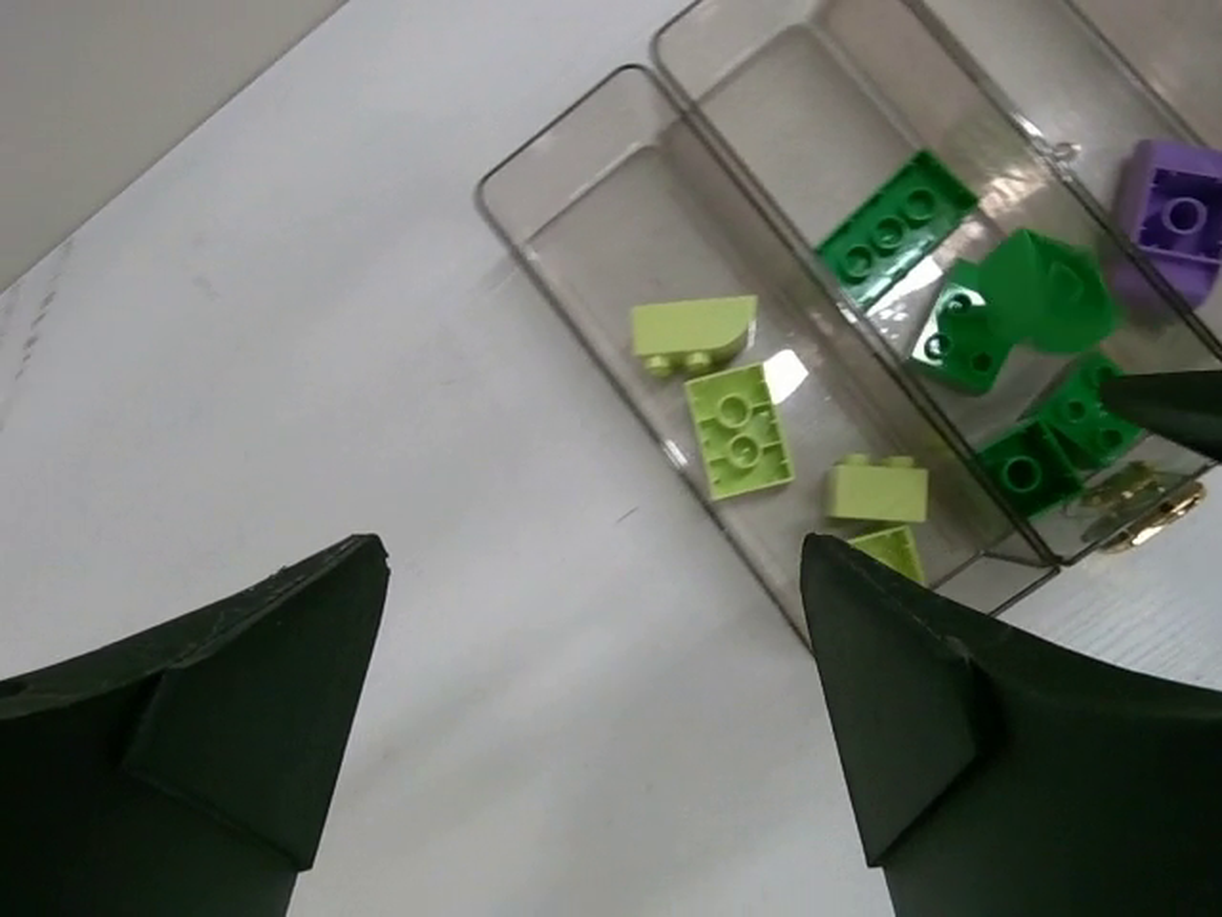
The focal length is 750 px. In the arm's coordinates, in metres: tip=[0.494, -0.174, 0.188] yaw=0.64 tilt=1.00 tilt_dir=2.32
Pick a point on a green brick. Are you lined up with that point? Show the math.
Green brick: pixel (739, 434)
Where the gripper would land, going straight down: (669, 547)
Error right in the picture ≈ 0.029 m
Error up in the picture ≈ 0.043 m
Picture right, in the arm's axes = (cos(yaw), sin(yaw)) = (cos(0.64), sin(0.64)) = (0.802, 0.597)
Picture up, in the arm's axes = (-sin(yaw), cos(yaw)) = (-0.597, 0.802)
Move = error right × picture right + error up × picture up = 0.029 × (0.802, 0.597) + 0.043 × (-0.597, 0.802) = (-0.002, 0.052) m
New position = tip + move = (0.494, -0.174) + (-0.002, 0.052) = (0.492, -0.122) m
Distance to move = √((-0.002)² + 0.052²) = 0.052 m
Lined up (within 0.02 m)? 0.052 ≥ 0.02, so no
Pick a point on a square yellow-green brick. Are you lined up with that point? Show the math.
Square yellow-green brick: pixel (888, 491)
Where the gripper would land, going straight down: (669, 547)
Error right in the picture ≈ 0.083 m
Error up in the picture ≈ 0.019 m
Picture right, in the arm's axes = (cos(yaw), sin(yaw)) = (cos(0.64), sin(0.64)) = (0.802, 0.597)
Picture up, in the arm's axes = (-sin(yaw), cos(yaw)) = (-0.597, 0.802)
Move = error right × picture right + error up × picture up = 0.083 × (0.802, 0.597) + 0.019 × (-0.597, 0.802) = (0.055, 0.065) m
New position = tip + move = (0.494, -0.174) + (0.055, 0.065) = (0.549, -0.109) m
Distance to move = √(0.055² + 0.065²) = 0.085 m
Lined up (within 0.02 m)? 0.085 ≥ 0.02, so no
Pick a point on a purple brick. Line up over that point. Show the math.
Purple brick: pixel (1169, 201)
Where the gripper would land, going straight down: (669, 547)
Error right in the picture ≈ 0.186 m
Error up in the picture ≈ 0.124 m
Picture right, in the arm's axes = (cos(yaw), sin(yaw)) = (cos(0.64), sin(0.64)) = (0.802, 0.597)
Picture up, in the arm's axes = (-sin(yaw), cos(yaw)) = (-0.597, 0.802)
Move = error right × picture right + error up × picture up = 0.186 × (0.802, 0.597) + 0.124 × (-0.597, 0.802) = (0.075, 0.210) m
New position = tip + move = (0.494, -0.174) + (0.075, 0.210) = (0.569, 0.036) m
Distance to move = √(0.075² + 0.210²) = 0.223 m
Lined up before the move (within 0.02 m)? 0.223 ≥ 0.02, so no
